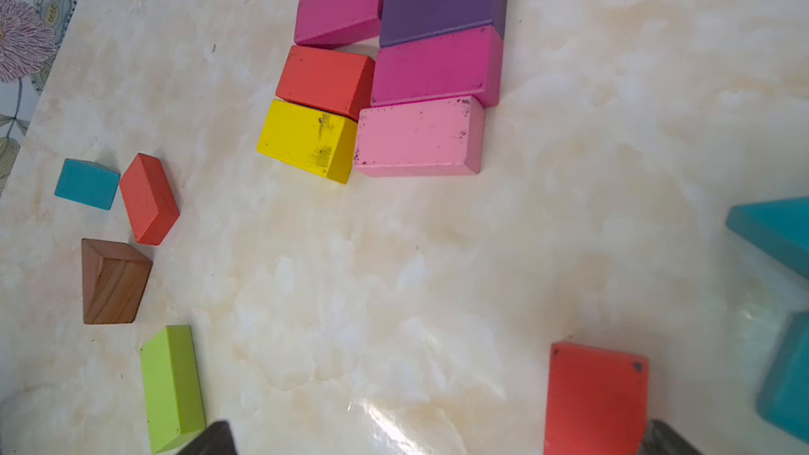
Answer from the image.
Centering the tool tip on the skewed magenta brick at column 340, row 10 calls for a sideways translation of 0.05 m to the left.
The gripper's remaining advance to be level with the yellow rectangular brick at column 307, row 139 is 0.15 m.
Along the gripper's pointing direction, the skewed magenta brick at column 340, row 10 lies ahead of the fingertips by 0.18 m.
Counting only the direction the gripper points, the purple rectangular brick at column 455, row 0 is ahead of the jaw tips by 0.14 m.
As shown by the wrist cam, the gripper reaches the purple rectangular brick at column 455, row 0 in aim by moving up.
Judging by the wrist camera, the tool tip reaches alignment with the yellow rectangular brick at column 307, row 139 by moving up.
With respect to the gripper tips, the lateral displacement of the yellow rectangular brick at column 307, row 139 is 0.07 m to the left.
